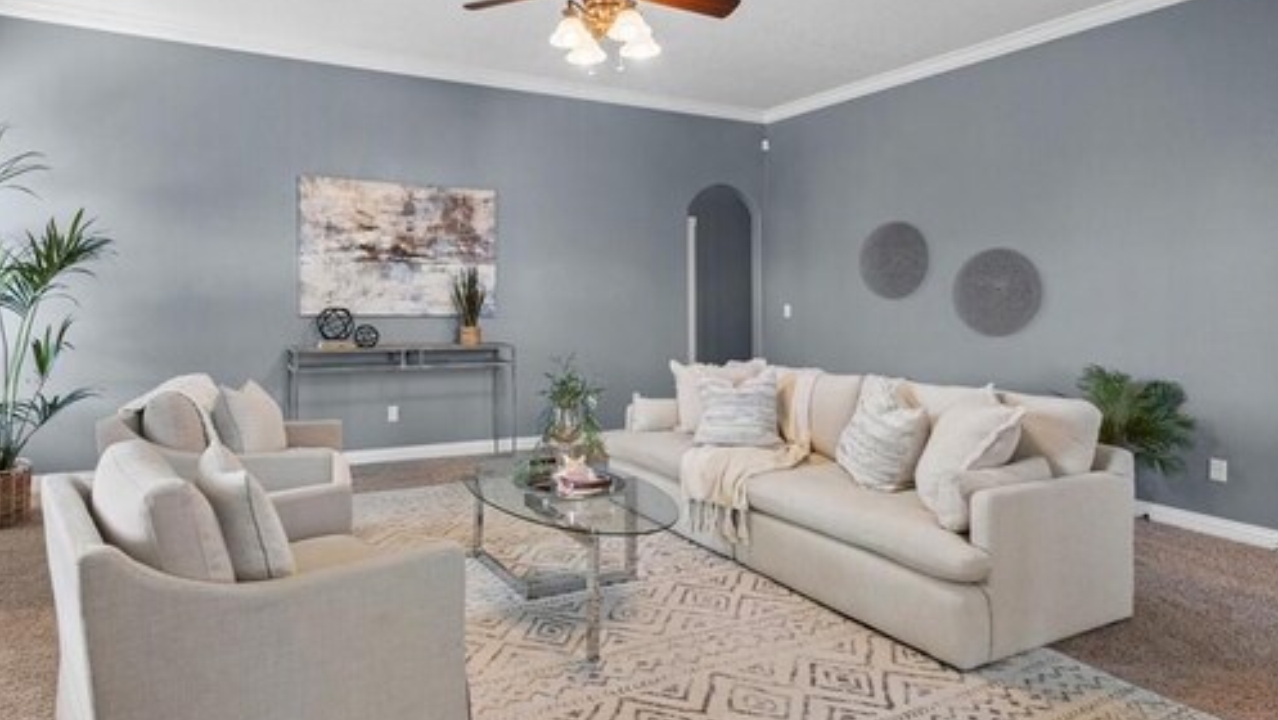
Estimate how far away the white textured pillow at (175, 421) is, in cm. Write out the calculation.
Edge pixels: (140, 421), (208, 421)
Real span ≈ 24.8 cm
Apparent span = 208 − 140 = 68 px
Focal length ≈ 760 px
Distance = focal length × real span / apparent span = 760 × 24.8 / 68 = 277.2 cm
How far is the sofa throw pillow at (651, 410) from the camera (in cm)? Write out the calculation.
Edge pixels: (625, 412), (677, 412)
Real span ≈ 30.3 cm
Apparent span = 677 − 625 = 52 px
Distance = focal length × real span / apparent span = 760 × 30.3 / 52 = 442.8 cm
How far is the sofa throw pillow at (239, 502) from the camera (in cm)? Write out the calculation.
Edge pixels: (214, 441), (274, 579)
Real span ≈ 35.8 cm
Apparent span = √((274 − 214)² + (579 − 441)²) = 150 px
Distance = focal length × real span / apparent span = 760 × 35.8 / 150 = 181.4 cm
